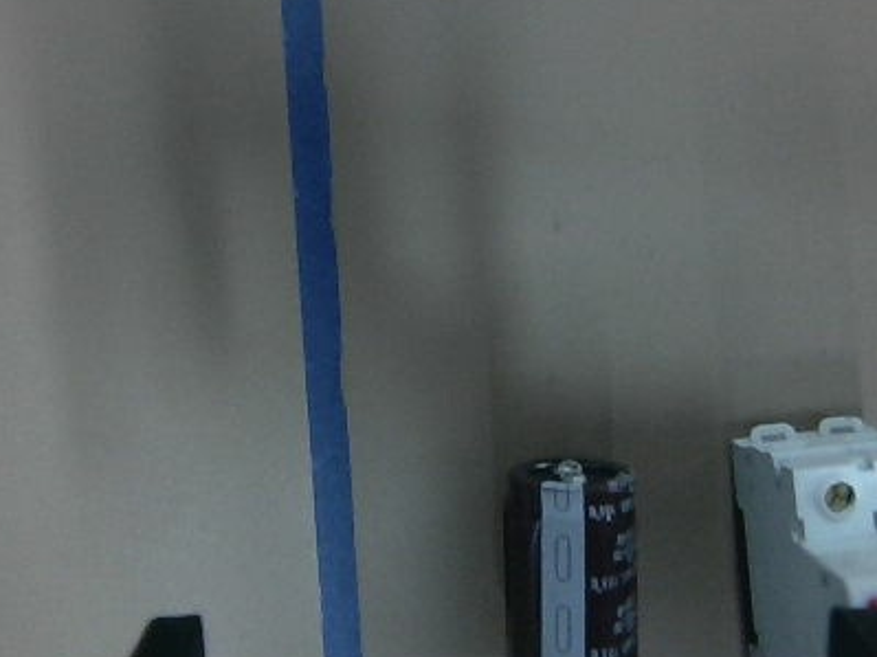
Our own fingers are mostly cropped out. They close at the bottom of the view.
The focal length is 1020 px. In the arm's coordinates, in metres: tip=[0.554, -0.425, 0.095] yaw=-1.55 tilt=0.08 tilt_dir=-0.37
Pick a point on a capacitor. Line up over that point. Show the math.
Capacitor: at (570, 508)
Where the gripper would land: (464, 482)
Gap right in the picture ≈ 0.022 m
Gap up in the picture ≈ 0.001 m
Picture right, in the arm's axes = (cos(yaw), sin(yaw)) = (cos(-1.55), sin(-1.55)) = (0.021, -1.000)
Picture up, in the arm's axes = (-sin(yaw), cos(yaw)) = (1.000, 0.021)
Move = gap right * picture right + gap up * picture up = 0.022 * (0.021, -1.000) + 0.001 * (1.000, 0.021) = (0.001, -0.022) m
Target = tip + move = (0.554, -0.425) + (0.001, -0.022) = (0.555, -0.447) m
Distance to move = sqrt(0.001^2 + (-0.022)^2) = 0.022 m
Lined up before the move (within 0.02 m)? 0.022 >= 0.02, so no
